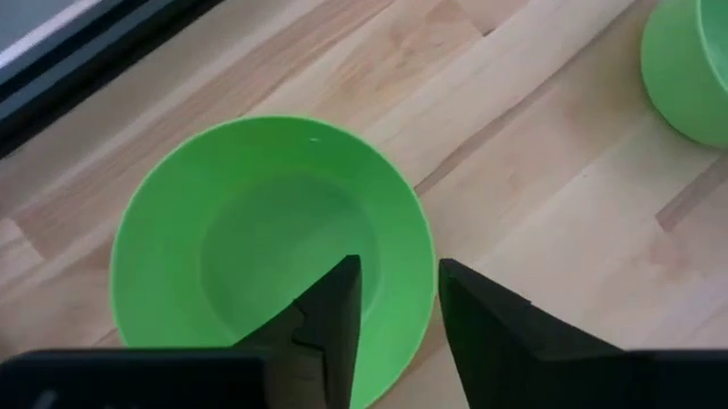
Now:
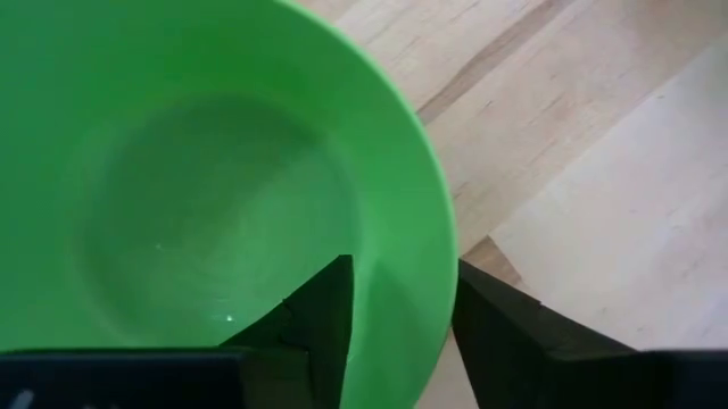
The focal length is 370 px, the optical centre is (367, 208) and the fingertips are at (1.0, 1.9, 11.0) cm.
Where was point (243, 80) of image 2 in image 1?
[308, 167]
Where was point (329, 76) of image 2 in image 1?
[360, 168]
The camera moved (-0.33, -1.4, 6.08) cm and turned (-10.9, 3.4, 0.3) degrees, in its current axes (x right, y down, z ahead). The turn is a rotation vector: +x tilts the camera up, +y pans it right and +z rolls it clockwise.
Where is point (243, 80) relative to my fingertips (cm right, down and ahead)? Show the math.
In image 1: (308, 167)
Lens distortion: small
Corrected for the turn = (308, 167) rotated by (10.9, -3.4, -0.3) degrees = (282, 93)
Disparity in x = 282 - 243 = 39 px
Pixels from centre = 282 - 367 = -85 px
Depth = (focal length · move right - pixels from centre · move ahead) / disparity = (370 · (-0.33) - (-85) · 6.08) / 39 = (-122.1 - (-516.8)) / 39 = 394.7 / 39 = 10.1 cm
Right of the camera = (x - centre x) · depth / focal length = (243 - 367) · 10.1 / 370 = -3.4 cm
Down from the camera = (y - centre y) · depth / focal length = (80 - 208) · 10.1 / 370 = -3.5 cm
Offset = (right, down, depth) - fingertips = (-3.4, -3.5, 10.1) - (1.0, 1.9, 11.0) = (-4.4, -5.4, -0.9) cm
If I closed now, would that point be between the fingertips? no
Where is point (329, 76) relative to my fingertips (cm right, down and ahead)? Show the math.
In image 1: (360, 168)
Lens distortion: small
Corrected for the turn = (360, 168) rotated by (10.9, -3.4, -0.3) degrees = (337, 94)
Disparity in y = 94 - 76 = 18 px
Pixels from centre = 94 - 208 = -114 px
Depth = (focal length · move down - pixels from centre · move ahead) / disparity = (370 · (-1.4) - (-114) · 6.08) / 18 = (-518 - (-693.12)) / 18 = 175.12 / 18 = 9.7 cm
Right of the camera = (x - centre x) · depth / focal length = (329 - 367) · 9.7 / 370 = -1.0 cm
Down from the camera = (y - centre y) · depth / focal length = (76 - 208) · 9.7 / 370 = -3.5 cm
Offset = (right, down, depth) - fingertips = (-1.0, -3.5, 9.7) - (1.0, 1.9, 11.0) = (-2.0, -5.4, -1.3) cm
If I closed now, would that point be between the fingertips? no
